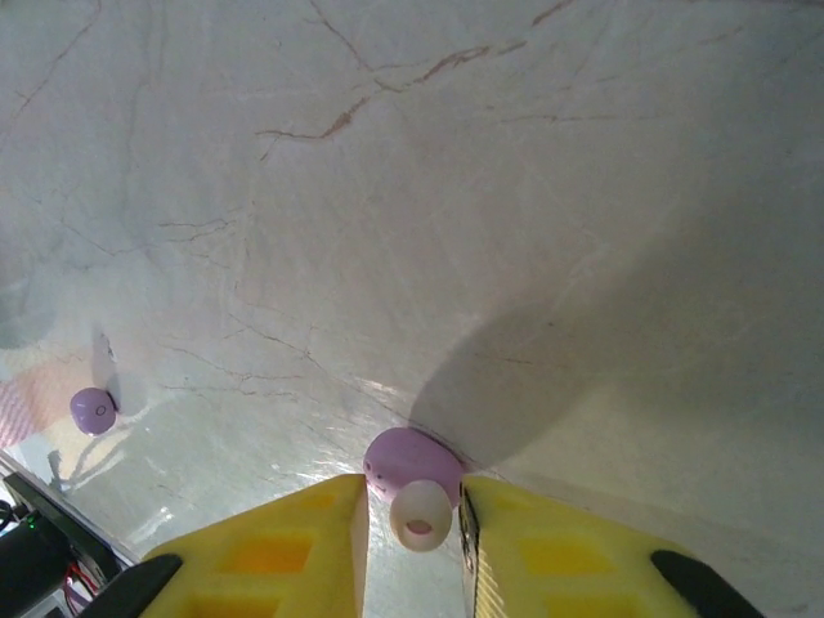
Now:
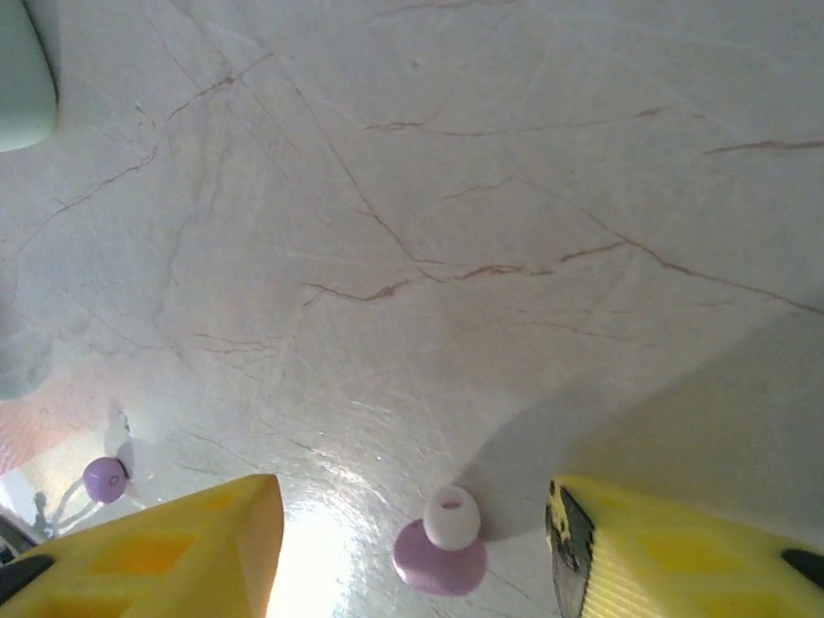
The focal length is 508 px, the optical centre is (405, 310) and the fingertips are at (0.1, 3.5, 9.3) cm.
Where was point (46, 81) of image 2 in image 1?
out of view
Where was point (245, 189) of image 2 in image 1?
[191, 27]
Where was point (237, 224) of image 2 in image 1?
[188, 74]
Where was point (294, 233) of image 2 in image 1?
[244, 70]
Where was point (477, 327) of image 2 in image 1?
[441, 143]
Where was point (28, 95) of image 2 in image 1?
out of view
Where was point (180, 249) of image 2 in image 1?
[137, 122]
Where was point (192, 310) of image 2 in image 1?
[154, 196]
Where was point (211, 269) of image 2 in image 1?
[168, 139]
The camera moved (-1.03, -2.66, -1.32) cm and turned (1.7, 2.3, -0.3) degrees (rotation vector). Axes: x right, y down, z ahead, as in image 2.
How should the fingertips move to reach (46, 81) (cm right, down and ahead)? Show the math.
In image 1: out of view, so can't triangulate
Depth by eye ~ 13.5 cm
Right of the camera ~ -9.7 cm
Down from the camera ~ -6.2 cm
From the fingertips = (right, down, depth) - fingertips = (-9.7, -6.2, 13.5) - (0.1, 3.5, 9.3) = (-9.8, -9.7, 4.2) cm
Would closing now pinch that exact spot? no
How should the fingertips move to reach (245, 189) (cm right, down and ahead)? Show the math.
In image 1: (191, 27)
Lens distortion: small
With the camera's turn undone = (191, 27) rotated by (-1.7, -2.3, 0.3) degrees = (172, 40)
Parallax in y = 40 - 189 = -149 px
Pixels from centre = 40 - 310 = -270 px
Depth = (focal length * move down - pixels from centre * move ahead) / parallax = (508 * (-2.66) - (-270) * (-1.32)) / (-149) = (-1351.28 - 356.4) / (-149) = -1707.68 / (-149) = 11.5 cm
Right of the camera = (x - centre x) * depth / focal length = (245 - 405) * 11.5 / 508 = -3.6 cm
Down from the camera = (y - centre y) * depth / focal length = (189 - 310) * 11.5 / 508 = -2.7 cm
From the fingertips = (right, down, depth) - fingertips = (-3.6, -2.7, 11.5) - (0.1, 3.5, 9.3) = (-3.7, -6.2, 2.2) cm
Would closing now pinch that exact spot? no
